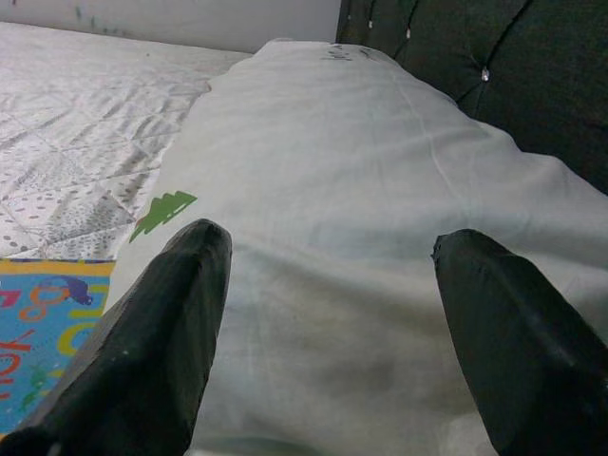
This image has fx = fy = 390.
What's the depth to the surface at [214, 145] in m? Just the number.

0.280

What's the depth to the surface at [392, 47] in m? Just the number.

0.752

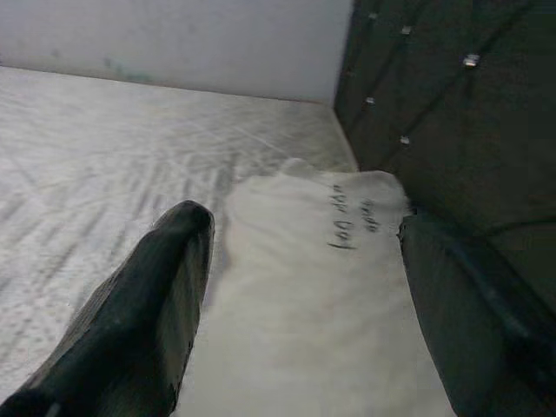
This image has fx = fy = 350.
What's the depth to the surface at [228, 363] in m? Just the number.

0.347

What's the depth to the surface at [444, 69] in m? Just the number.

0.564

